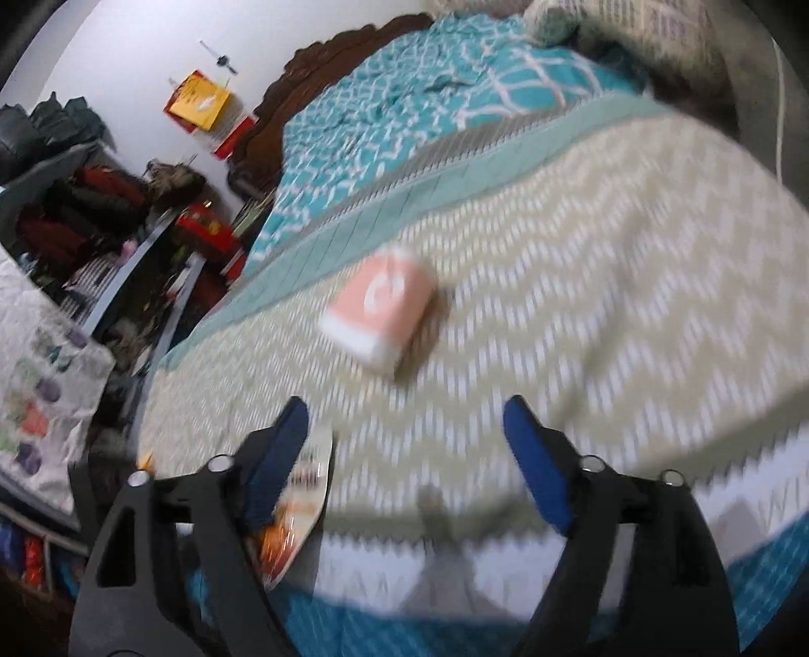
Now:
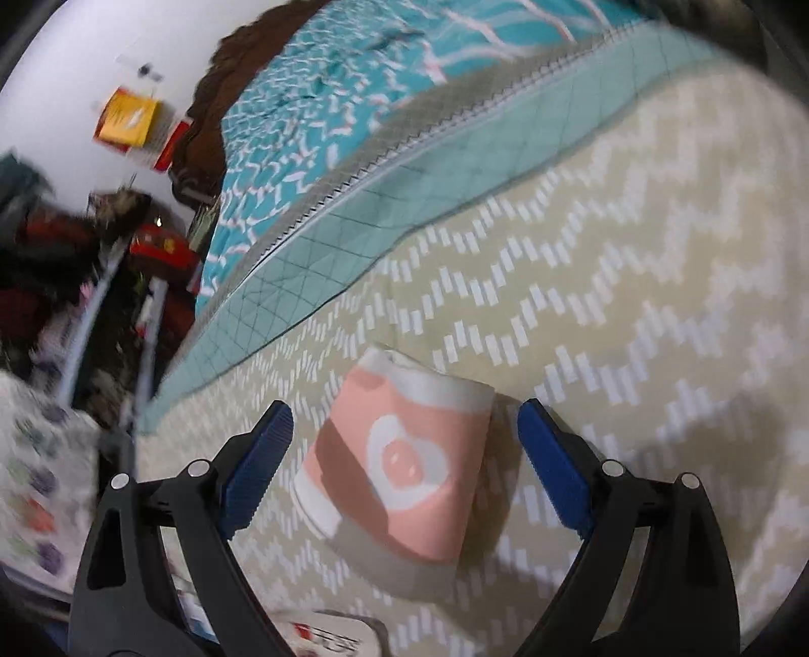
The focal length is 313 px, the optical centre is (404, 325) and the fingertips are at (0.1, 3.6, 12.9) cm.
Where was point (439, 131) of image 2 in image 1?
[450, 163]
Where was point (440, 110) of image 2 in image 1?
[455, 149]
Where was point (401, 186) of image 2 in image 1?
[421, 193]
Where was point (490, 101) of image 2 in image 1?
[487, 146]
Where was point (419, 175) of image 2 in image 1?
[433, 188]
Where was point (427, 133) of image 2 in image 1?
[442, 163]
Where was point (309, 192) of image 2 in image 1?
[357, 194]
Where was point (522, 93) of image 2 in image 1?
[508, 141]
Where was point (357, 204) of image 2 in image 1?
[390, 202]
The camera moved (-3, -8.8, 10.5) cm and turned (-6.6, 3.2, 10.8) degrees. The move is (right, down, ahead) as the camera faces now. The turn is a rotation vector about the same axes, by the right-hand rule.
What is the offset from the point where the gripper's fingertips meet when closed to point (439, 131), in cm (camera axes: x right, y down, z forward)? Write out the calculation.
Same point in image 1: (450, 163)
Lens distortion: noticeable, but triangulation still works here
Corrected for the turn = (450, 163) rotated by (6.6, -3.2, -10.8) degrees = (398, 110)
Disparity in x = 398 - 439 = -41 px
Pixels from centre = 398 - 404 = -6 px
Depth = (focal length × move right - pixels from centre × move ahead) / disparity = (313 × (-3) - (-6) × 10.5) / (-41) = (-939 - (-63)) / (-41) = -876 / (-41) = 21.4 cm
Right of the camera ≈ 2.8 cm
Down from the camera ≈ -15.4 cm
Offset = (right, down, depth) - fingertips = (2.8, -15.4, 21.4) - (0.1, 3.6, 12.9) = (2.7, -19.0, 8.5) cm
Would closing now pinch that exact spot? no
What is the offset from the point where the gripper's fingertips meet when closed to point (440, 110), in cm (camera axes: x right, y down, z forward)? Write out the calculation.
Same point in image 1: (455, 149)
Lens distortion: too large to triangulate
Estimated depth ≈ 21.2 cm
Right of the camera ≈ 3.0 cm
Down from the camera ≈ -17.7 cm
Offset = (right, down, depth) - fingertips = (3.0, -17.7, 21.2) - (0.1, 3.6, 12.9) = (2.9, -21.3, 8.3) cm
Would closing now pinch that exact spot? no
